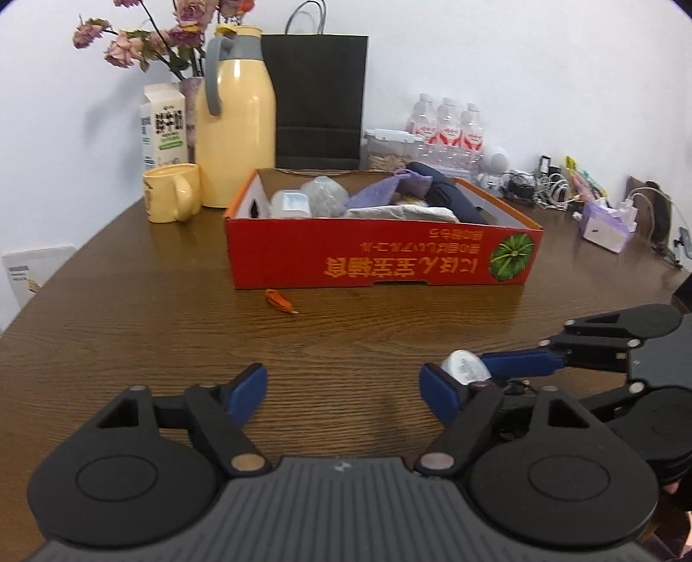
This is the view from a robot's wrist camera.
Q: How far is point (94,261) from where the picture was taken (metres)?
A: Depth: 0.329m.
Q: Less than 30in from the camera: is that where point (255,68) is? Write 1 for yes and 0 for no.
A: 1
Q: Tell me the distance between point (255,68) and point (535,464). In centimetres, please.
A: It's about 55.8cm.
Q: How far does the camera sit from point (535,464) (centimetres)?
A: 5.0cm or so.
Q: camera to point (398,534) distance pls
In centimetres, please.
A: 3.9cm from the camera.
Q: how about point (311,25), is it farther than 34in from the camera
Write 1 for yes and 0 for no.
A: 0
